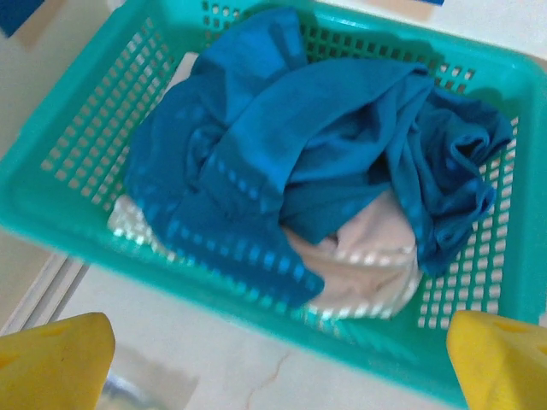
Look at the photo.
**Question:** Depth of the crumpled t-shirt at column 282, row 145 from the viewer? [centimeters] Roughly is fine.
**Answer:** 23 cm, roughly.

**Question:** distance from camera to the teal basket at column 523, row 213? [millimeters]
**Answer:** The depth is 213 mm.

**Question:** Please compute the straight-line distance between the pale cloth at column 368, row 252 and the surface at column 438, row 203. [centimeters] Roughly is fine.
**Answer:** It's about 7 cm.

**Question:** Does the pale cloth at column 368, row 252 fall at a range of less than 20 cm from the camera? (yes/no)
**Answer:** no

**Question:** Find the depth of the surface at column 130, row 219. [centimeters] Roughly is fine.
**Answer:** Maybe 28 cm.

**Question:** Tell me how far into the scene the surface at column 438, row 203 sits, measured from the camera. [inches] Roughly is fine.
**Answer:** The depth is 10 in.

